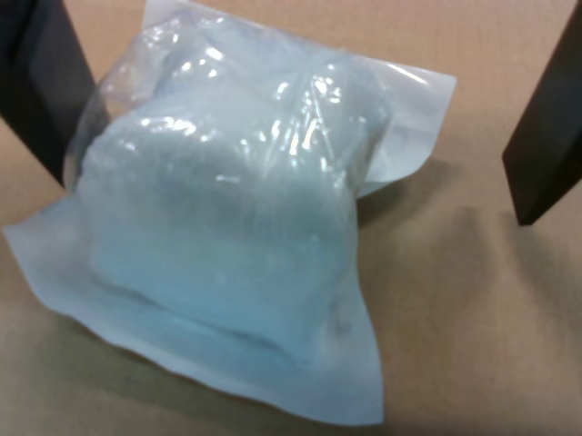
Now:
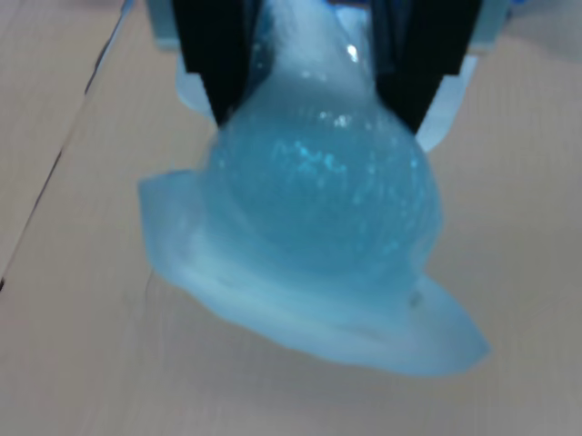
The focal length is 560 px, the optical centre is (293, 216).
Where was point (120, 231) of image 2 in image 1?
out of view
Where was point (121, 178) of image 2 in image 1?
out of view
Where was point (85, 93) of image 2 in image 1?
out of view
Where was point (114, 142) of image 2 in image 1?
out of view
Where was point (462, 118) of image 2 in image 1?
out of view
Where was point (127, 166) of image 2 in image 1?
out of view
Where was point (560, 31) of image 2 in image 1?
out of view
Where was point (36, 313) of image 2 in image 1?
out of view
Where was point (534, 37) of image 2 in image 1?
out of view
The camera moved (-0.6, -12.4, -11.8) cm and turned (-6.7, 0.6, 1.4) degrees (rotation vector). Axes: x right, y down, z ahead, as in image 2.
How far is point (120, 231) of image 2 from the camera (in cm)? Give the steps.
In image 1: out of view, so can't triangulate
Depth by eye ≈ 30.3 cm
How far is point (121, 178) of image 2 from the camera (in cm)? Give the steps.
In image 1: out of view, so can't triangulate
Depth by eye ≈ 32.2 cm
